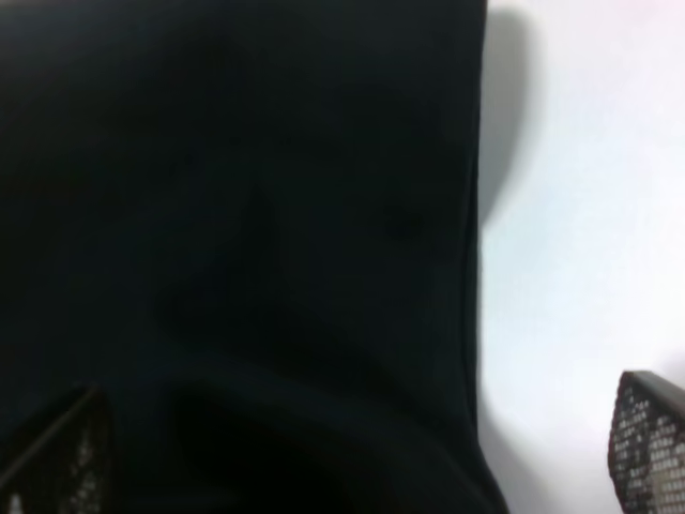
Camera-to-surface at column 591, row 478 range? I need it in cm. Just the number.
17.3
Estimate the distance between the camera and the surface at column 557, row 103. I need it in cm. Just the number.
16.6
Depth estimate for the surface at column 603, row 323, please. I need it in cm. Just the number.
17.2
Camera distance of the surface at column 602, row 58? I need it in cm. Just the number.
16.4
What is the depth value of the surface at column 602, row 392? I need it in cm. Just the number.
17.3
